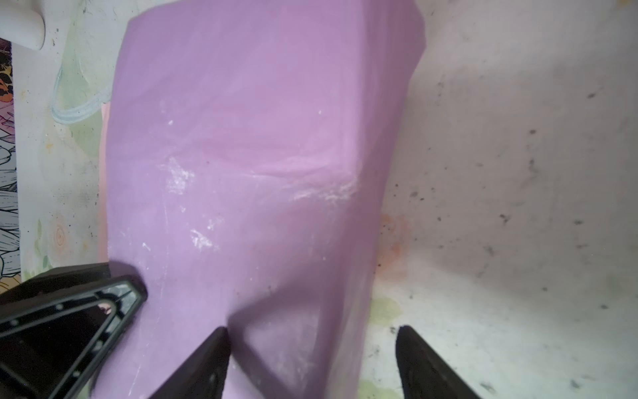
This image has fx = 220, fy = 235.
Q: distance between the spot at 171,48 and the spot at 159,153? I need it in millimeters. 42 millimetres
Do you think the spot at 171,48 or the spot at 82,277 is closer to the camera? the spot at 171,48
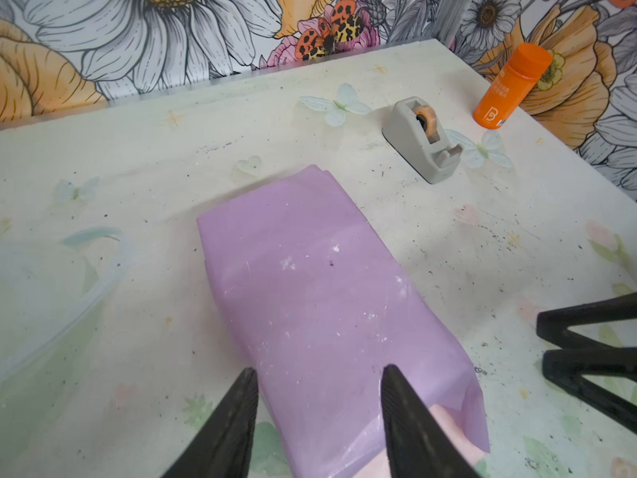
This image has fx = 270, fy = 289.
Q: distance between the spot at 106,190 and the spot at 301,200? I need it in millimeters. 243 millimetres
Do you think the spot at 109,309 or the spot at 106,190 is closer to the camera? the spot at 109,309
